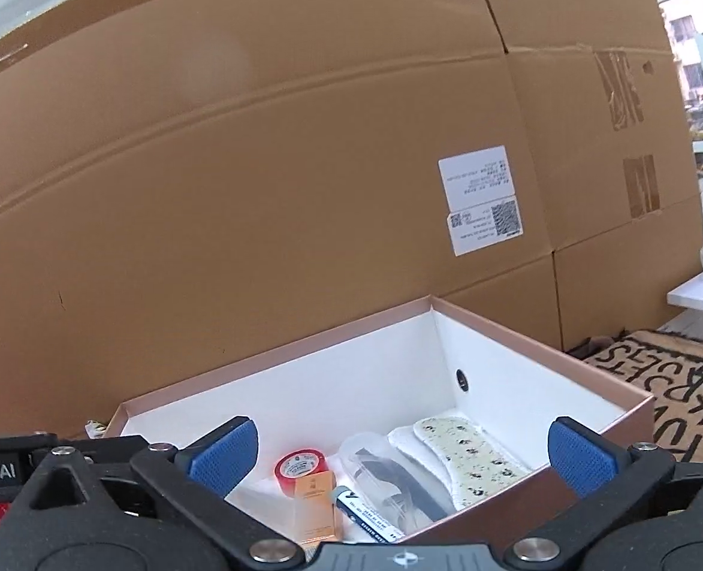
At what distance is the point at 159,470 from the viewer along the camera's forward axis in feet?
0.26

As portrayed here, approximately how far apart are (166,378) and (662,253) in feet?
1.96

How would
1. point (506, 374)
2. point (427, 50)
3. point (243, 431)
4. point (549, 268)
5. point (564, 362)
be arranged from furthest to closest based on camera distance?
point (549, 268) > point (427, 50) > point (506, 374) > point (564, 362) > point (243, 431)

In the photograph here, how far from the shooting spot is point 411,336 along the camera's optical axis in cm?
39.8

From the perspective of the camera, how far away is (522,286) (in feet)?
1.41

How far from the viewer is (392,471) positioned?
0.30 meters

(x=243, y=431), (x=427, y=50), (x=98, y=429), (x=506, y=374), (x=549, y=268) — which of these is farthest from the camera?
(x=549, y=268)

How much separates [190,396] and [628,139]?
1.803 feet

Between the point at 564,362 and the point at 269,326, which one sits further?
the point at 269,326

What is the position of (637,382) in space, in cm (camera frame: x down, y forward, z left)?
(8.9, 35.1, -26.6)

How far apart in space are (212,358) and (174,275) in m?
0.08

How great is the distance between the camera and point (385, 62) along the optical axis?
0.36 meters

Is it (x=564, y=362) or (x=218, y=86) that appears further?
(x=218, y=86)

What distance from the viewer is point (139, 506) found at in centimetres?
7.7

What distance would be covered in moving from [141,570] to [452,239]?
38.5 cm

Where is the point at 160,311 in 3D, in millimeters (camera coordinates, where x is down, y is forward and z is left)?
(19, 353, 161)

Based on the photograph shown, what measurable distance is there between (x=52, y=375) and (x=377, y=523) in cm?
30.9

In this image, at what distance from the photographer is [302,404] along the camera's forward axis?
38.6cm

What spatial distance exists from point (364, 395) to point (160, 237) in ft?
0.74

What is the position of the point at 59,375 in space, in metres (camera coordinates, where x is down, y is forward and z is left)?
(0.075, 0.337, 0.267)

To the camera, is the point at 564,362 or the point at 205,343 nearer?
the point at 564,362

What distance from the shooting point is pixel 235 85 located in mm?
338

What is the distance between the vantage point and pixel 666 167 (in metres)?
0.47
